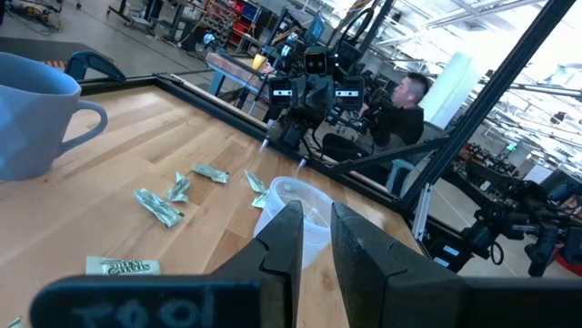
(1) Of pixel <416, 24> and pixel <233, 196>, is the latter farther from the camera?
Solution: no
(2) Please estimate how far pixel <552, 159> lies from pixel <416, 24>. Report lengths in m. Just the number.
Solution: 2.79
(3) Less than 6.5 m between the lens and pixel <42, 31>?
Solution: yes
(4) Estimate the true distance between pixel <255, 79> and pixel <233, 196>. Report lengths in m. Just the number.
Solution: 1.51
